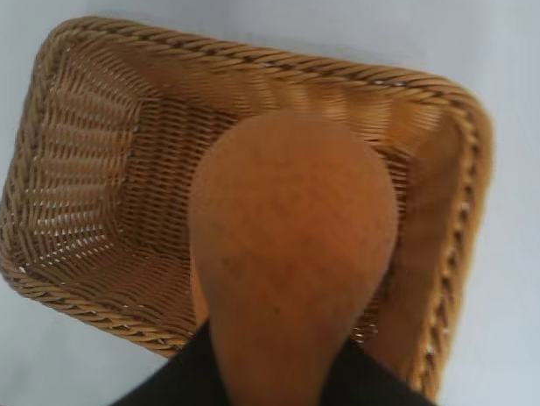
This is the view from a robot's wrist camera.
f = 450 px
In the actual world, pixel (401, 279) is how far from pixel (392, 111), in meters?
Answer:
I get 0.102 meters.
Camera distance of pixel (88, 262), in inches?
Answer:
Pixel (88, 262) sits about 12.7 inches away.
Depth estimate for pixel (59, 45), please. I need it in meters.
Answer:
Its depth is about 0.283 meters.
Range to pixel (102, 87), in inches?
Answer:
The depth is 12.6 inches.
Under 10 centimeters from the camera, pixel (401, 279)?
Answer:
No
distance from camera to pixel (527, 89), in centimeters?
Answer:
Maybe 28.6 centimeters.
